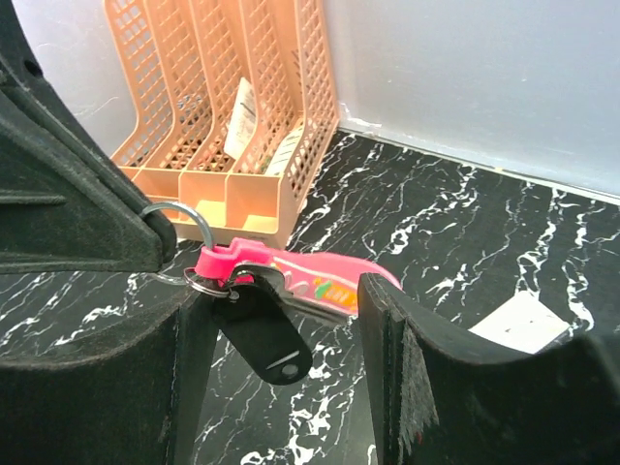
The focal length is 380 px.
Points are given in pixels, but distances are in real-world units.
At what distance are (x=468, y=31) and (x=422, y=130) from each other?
167 millimetres

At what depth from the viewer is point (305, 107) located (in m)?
0.564

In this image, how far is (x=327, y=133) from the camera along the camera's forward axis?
2.206 feet

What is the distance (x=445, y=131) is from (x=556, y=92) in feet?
0.528

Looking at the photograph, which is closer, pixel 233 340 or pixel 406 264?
pixel 233 340

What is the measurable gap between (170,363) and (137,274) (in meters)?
0.539

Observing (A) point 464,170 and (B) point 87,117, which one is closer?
(A) point 464,170

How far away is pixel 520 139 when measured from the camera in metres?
0.535

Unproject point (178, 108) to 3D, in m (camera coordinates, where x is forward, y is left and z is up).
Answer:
(0.662, 0.230, 0.222)

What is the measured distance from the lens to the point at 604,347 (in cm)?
3.4

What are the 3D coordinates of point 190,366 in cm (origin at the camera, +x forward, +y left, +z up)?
(10.4, 3.3, -3.6)

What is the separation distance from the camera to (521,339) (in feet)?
1.208

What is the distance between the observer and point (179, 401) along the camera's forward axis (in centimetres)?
9.5

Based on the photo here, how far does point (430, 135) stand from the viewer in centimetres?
62.0

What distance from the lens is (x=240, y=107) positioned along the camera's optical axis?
658 millimetres

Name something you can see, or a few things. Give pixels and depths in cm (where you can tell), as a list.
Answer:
- small split ring [206,284]
- keyring [325,278]
- black tag [268,338]: 14.2 cm

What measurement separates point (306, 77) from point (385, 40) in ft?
0.425

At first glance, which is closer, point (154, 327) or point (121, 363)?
point (121, 363)
